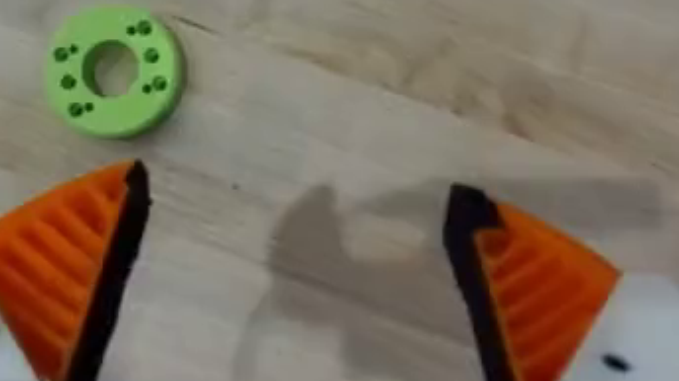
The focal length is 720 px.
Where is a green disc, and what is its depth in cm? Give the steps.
Location: (111, 117)
Endpoints: (46, 72), (184, 72)
Apparent size = 184 - 46 = 138 px
Physical size ≈ 9.1 cm
Depth = focal length * physical size / apparent size = 720 * 9.1 / 138 = 47.5 cm
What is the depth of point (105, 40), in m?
0.470
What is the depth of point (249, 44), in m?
0.481
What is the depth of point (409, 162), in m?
0.466
